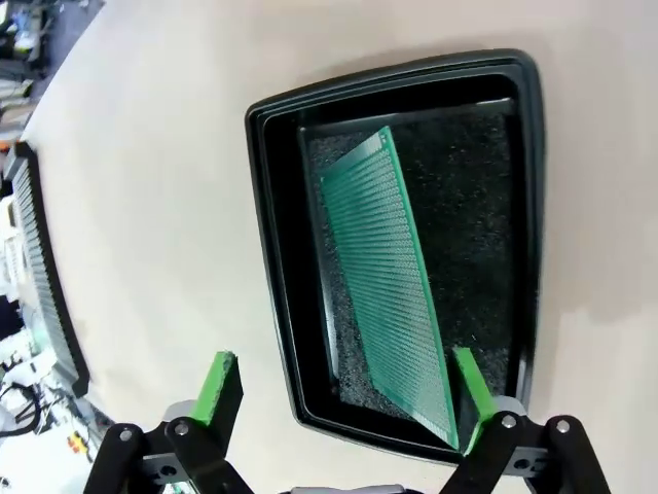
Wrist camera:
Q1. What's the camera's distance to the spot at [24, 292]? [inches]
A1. 61.7 in.

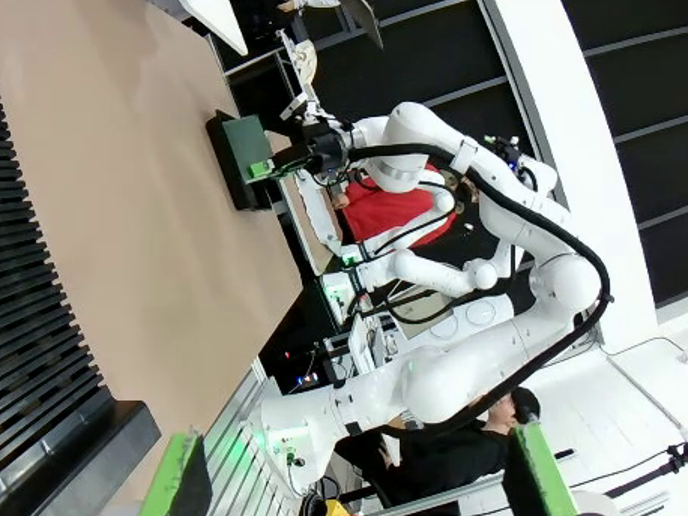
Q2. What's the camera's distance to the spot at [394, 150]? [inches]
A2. 38.9 in.

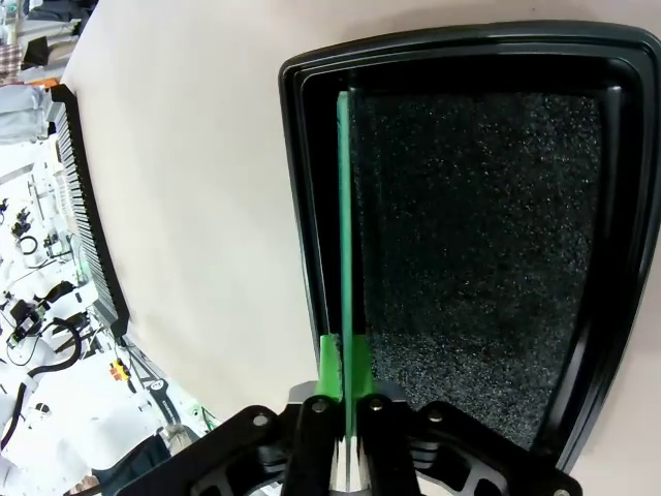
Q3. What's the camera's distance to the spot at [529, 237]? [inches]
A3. 4.5 in.

